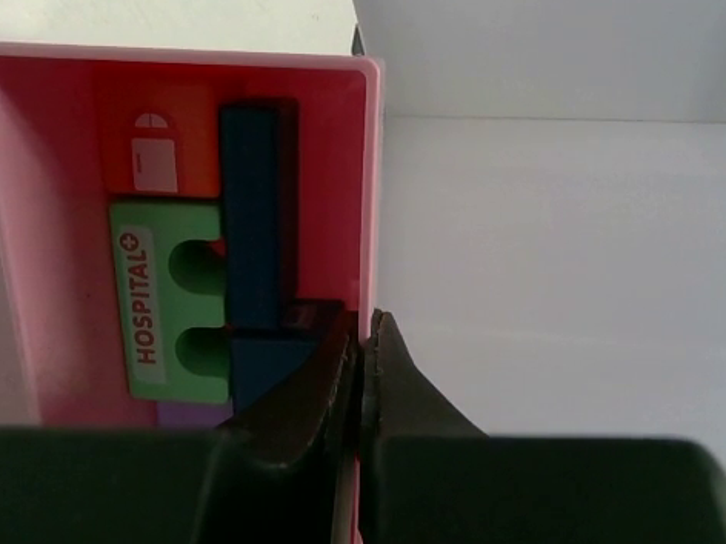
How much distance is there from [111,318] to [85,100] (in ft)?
0.173

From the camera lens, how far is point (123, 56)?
0.113 metres

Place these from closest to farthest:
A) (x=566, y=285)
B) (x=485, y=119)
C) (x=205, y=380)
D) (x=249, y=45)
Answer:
(x=205, y=380), (x=249, y=45), (x=566, y=285), (x=485, y=119)

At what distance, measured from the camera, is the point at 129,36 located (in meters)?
0.212

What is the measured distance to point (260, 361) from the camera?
0.490 ft

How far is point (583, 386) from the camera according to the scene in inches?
20.57

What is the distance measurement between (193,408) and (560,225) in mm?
490

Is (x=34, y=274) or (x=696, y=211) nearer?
(x=34, y=274)

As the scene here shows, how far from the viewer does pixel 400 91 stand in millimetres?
625

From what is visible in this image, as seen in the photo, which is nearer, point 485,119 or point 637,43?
point 637,43

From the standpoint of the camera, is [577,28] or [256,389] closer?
[256,389]

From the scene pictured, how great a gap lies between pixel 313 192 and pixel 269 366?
45mm

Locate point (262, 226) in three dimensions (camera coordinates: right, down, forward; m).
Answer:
(-0.023, -0.011, 0.141)

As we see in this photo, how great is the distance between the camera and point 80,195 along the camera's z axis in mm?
137

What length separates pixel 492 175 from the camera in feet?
2.041

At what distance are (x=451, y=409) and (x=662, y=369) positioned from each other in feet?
1.644

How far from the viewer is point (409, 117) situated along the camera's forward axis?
0.662 m

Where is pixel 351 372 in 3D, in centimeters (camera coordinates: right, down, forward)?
(-0.2, 1.7, 10.6)

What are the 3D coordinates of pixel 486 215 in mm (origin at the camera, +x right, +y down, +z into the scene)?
(126, -57, 605)

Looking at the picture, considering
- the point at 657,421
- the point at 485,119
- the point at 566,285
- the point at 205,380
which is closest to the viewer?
the point at 205,380

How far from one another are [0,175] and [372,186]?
2.79 inches

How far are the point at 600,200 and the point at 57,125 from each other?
553 millimetres

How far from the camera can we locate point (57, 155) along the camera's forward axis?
0.423 ft
